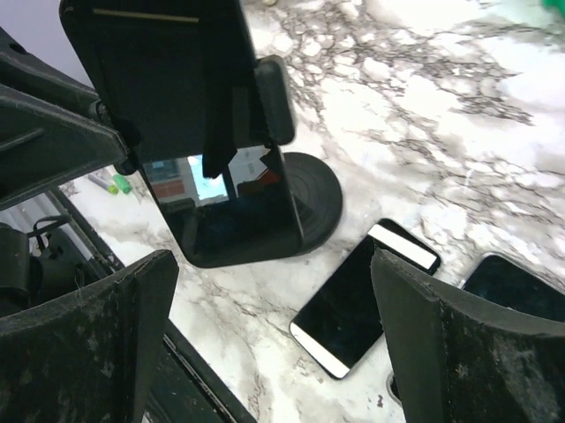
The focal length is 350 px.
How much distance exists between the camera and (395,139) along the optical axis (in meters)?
0.36

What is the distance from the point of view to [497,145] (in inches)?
12.62

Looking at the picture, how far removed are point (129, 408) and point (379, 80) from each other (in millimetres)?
380

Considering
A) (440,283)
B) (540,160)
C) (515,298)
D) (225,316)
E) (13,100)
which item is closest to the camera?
(440,283)

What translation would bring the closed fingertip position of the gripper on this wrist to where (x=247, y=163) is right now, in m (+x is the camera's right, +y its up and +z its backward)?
(-0.012, 0.043, -0.013)

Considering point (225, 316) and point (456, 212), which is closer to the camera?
point (456, 212)

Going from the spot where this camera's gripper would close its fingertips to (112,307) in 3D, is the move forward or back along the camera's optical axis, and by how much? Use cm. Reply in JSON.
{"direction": "back", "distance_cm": 5.3}

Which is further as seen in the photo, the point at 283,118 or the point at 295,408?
the point at 295,408

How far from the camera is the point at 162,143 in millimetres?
159

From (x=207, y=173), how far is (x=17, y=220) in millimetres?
526

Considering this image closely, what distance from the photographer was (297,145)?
395mm

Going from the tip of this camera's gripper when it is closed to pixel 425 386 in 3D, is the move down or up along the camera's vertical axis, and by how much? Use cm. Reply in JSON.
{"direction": "down", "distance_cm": 2.8}

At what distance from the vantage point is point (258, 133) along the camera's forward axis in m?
0.15

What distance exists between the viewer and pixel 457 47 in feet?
1.19

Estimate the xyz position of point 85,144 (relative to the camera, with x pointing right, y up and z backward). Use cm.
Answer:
(-8.8, 3.1, -15.1)

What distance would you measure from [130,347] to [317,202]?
0.853ft

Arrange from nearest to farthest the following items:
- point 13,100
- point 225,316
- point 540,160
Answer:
point 13,100
point 540,160
point 225,316

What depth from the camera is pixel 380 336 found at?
0.30 m

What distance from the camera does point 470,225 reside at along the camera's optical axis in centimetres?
30.9

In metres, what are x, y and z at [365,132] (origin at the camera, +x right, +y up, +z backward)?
(0.086, 0.088, -0.371)

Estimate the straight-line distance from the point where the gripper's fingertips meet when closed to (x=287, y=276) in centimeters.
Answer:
21.0

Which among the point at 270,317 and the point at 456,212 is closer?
the point at 456,212

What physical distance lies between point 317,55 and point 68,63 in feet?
1.37

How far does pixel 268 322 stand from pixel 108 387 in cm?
26.2

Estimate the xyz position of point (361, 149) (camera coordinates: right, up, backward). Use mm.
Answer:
(81, 69, -367)

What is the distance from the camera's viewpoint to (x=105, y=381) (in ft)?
0.30

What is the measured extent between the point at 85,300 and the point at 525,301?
0.30m
